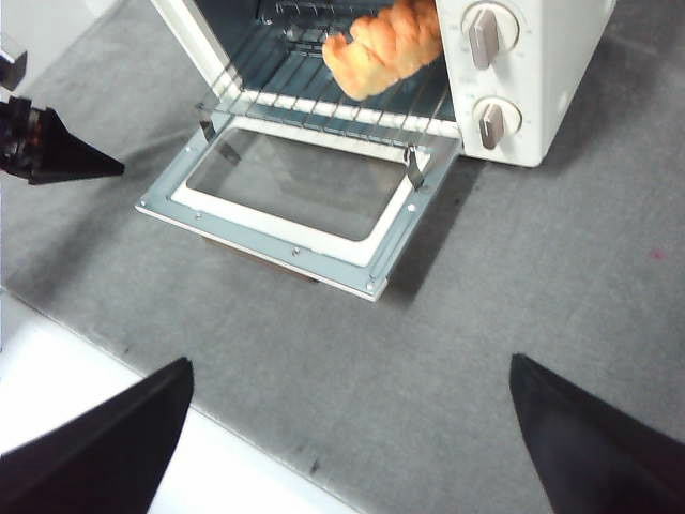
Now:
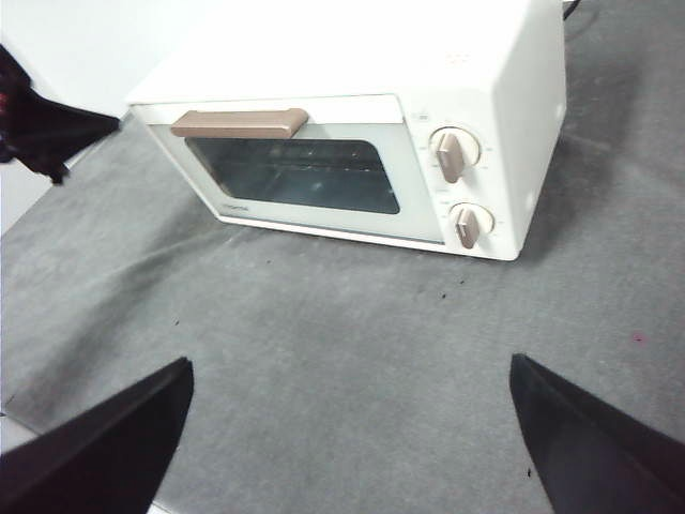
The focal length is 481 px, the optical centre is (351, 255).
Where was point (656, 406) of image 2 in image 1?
[665, 323]
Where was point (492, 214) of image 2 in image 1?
[521, 111]
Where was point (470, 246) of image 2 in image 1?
[491, 147]
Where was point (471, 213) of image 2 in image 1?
[498, 109]
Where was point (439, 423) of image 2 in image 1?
[439, 325]
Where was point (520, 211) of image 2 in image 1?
[551, 112]
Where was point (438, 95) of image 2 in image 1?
out of view
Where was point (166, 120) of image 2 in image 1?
out of view
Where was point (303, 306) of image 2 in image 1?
[309, 204]
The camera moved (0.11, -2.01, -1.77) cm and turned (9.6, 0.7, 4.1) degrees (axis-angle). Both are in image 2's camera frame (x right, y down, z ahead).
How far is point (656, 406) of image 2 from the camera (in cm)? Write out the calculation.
Match in image 1: (665, 323)
Lens distortion: small
Corrected for the turn = (665, 323) rotated by (-9.6, -0.7, -4.1) degrees = (674, 384)
Shift in y = 384 - 406 = -22 px
Pixels from centre = 384 - 255 = 129 px
Depth = (focal length · move down - pixels from centre · move ahead) / shift = (481 · (-2.01) - 129 · (-1.77)) / (-22) = (-966.81 - (-228.33)) / (-22) = -738.48 / (-22) = 33.6 cm
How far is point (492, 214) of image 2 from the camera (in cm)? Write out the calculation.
Match in image 1: (521, 111)
Lens distortion: small
Corrected for the turn = (521, 111) rotated by (-9.6, -0.7, -4.1) degrees = (501, 185)
Shift in y = 185 - 214 = -29 px
Pixels from centre = 185 - 255 = -70 px
Depth = (focal length · move down - pixels from centre · move ahead) / shift = (481 · (-2.01) - (-70) · (-1.77)) / (-29) = (-966.81 - 123.9) / (-29) = -1090.71 / (-29) = 37.6 cm
